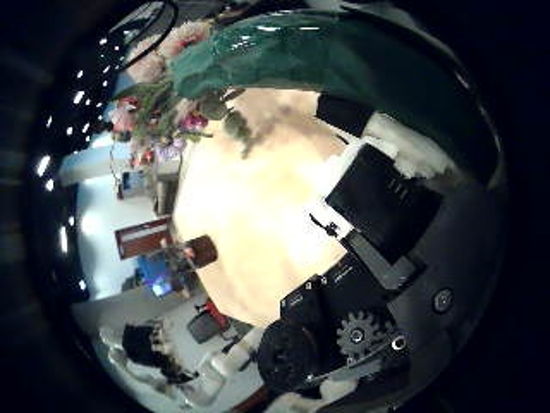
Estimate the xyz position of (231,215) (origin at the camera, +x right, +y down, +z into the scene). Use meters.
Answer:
(-0.115, 0.035, 0.361)

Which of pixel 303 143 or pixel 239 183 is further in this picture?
pixel 239 183

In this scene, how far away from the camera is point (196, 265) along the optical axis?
1.330 ft

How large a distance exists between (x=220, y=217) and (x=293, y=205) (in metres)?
0.260

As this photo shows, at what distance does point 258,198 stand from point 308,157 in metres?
0.140

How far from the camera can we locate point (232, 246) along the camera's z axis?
388mm

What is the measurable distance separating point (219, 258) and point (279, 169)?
1.389ft

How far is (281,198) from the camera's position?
0.834ft

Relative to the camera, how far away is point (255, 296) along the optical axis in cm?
37.5

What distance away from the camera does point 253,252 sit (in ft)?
1.089

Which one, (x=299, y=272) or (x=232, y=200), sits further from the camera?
(x=232, y=200)

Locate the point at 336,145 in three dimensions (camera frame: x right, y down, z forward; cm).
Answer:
(10.0, -9.0, 17.7)

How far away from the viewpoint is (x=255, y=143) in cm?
26.8

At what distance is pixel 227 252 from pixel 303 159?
1.230 feet

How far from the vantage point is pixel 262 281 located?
33.6 centimetres

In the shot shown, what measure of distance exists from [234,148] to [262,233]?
222 millimetres

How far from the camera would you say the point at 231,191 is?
34.3 cm

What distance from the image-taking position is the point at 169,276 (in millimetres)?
318

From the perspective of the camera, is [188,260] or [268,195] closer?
[268,195]

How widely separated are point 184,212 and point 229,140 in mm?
522

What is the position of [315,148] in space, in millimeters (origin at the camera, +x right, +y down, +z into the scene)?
(72, -90, 197)

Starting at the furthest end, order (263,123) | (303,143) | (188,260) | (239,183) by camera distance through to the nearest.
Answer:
(188,260)
(239,183)
(263,123)
(303,143)

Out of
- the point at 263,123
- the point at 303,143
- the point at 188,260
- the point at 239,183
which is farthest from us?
the point at 188,260
